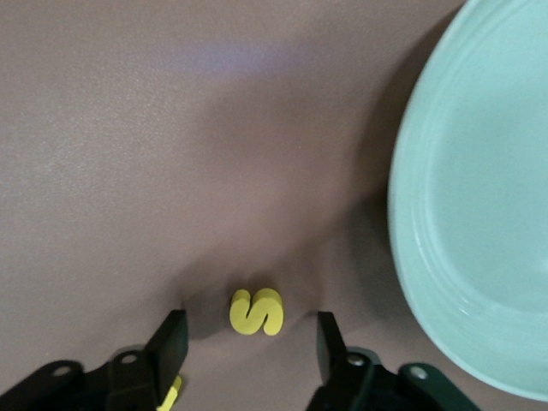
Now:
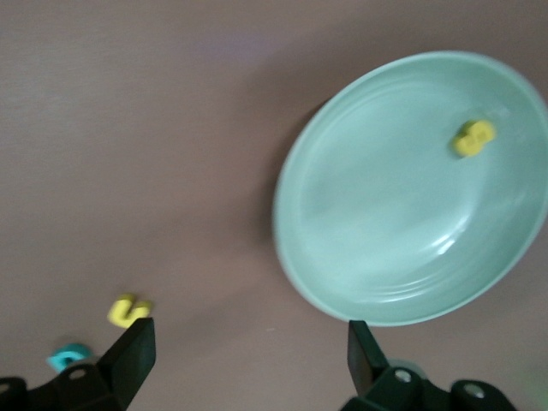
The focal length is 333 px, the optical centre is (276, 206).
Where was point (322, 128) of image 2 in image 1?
[459, 50]
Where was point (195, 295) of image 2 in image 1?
[251, 361]
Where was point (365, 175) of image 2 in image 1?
[527, 138]
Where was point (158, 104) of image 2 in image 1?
[177, 45]
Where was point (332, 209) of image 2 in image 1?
[472, 201]
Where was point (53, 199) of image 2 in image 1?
[25, 219]
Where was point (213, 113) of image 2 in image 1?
[266, 52]
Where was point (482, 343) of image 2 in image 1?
out of view
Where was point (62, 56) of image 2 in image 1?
out of view
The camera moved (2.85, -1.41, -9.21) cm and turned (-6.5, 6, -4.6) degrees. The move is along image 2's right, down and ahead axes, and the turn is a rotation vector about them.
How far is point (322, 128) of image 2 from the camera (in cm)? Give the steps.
In image 1: (459, 50)
Lens distortion: small
Corrected for the turn = (459, 50) rotated by (6.5, -6, 4.6) degrees = (438, 26)
Shift in x = 438 − 322 = 116 px
Pixels from centre = 438 − 276 = 162 px
Depth = (focal length × move right − pixels from centre × move ahead) ÷ shift = (333 × 2.85 − 162 × (-9.21)) ÷ 116 = (949.05 − (-1492.02)) ÷ 116 = 2441.07 ÷ 116 = 21.0 cm
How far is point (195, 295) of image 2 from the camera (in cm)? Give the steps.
In image 1: (251, 361)
Lens distortion: small
Corrected for the turn = (251, 361) rotated by (6.5, -6, 4.6) degrees = (207, 315)
Shift in y = 315 − 295 = 20 px
Pixels from centre = 315 − 206 = 109 px
Depth = (focal length × move down − pixels from centre × move ahead) ÷ shift = (333 × (-1.41) − 109 × (-9.21)) ÷ 20 = (-469.53 − (-1003.89)) ÷ 20 = 534.36 ÷ 20 = 26.7 cm
